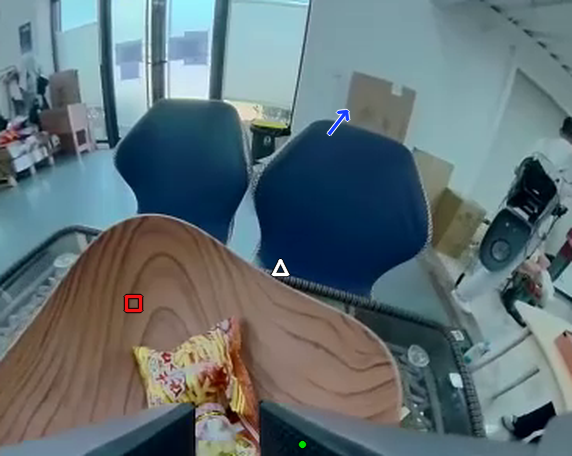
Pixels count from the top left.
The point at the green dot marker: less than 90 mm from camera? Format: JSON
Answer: {"result": true}
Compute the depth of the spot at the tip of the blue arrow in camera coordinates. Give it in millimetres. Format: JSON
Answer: {"result_mm": 2546}
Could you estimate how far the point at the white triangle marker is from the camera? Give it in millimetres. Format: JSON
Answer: {"result_mm": 689}
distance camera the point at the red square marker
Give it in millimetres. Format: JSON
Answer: {"result_mm": 166}
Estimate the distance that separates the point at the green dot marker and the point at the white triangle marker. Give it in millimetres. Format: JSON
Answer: {"result_mm": 642}
